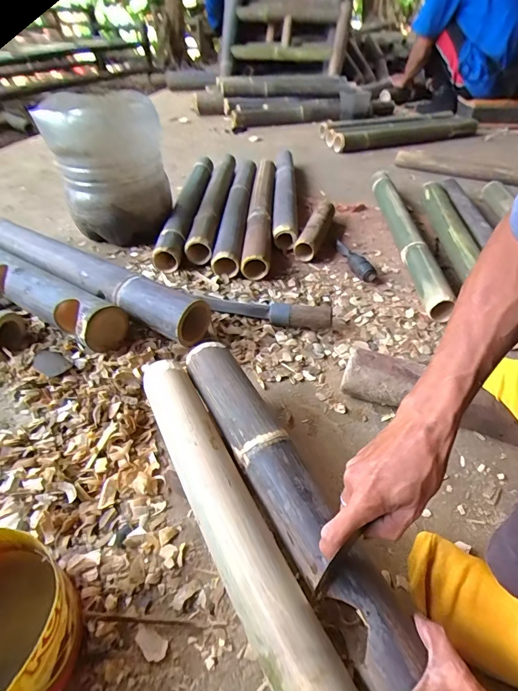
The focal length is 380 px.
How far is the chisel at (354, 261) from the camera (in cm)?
83.7
